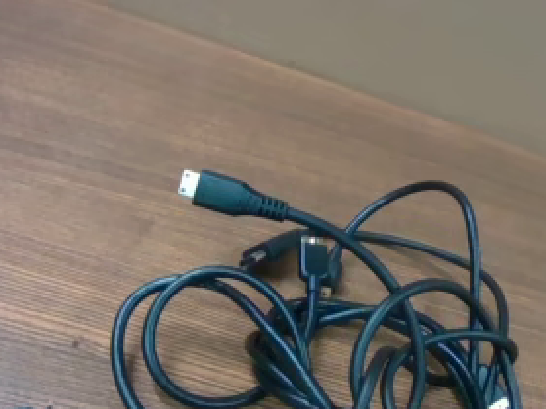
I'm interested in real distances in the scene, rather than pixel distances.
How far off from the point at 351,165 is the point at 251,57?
0.562 ft

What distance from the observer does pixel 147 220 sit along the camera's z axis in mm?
366

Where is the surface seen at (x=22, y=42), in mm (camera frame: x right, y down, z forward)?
(-182, -119, 499)

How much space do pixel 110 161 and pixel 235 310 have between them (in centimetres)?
13.7

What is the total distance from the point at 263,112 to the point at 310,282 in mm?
214

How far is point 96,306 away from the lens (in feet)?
1.005

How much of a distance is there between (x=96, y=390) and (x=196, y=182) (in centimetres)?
13.3

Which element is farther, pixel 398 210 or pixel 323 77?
pixel 323 77

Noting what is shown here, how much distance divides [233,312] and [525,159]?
0.371 meters

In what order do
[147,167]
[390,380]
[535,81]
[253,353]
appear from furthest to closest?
[535,81] → [147,167] → [253,353] → [390,380]

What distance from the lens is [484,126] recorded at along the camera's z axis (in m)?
0.602

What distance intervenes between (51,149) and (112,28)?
20.2cm

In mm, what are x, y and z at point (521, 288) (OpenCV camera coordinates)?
(164, 56, 402)

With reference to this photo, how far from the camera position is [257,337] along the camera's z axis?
0.958ft

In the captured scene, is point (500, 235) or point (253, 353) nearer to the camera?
point (253, 353)

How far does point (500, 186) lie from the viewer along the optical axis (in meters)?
0.513

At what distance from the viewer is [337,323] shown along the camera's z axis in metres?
0.331

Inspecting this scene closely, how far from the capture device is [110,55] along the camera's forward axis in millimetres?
517

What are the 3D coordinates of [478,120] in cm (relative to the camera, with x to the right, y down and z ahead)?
(19.9, -8.2, 59.9)

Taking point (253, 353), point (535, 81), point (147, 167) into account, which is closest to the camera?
point (253, 353)

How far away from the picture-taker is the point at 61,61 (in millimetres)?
490

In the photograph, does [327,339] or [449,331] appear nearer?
[449,331]

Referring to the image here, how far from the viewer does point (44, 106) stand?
0.434m
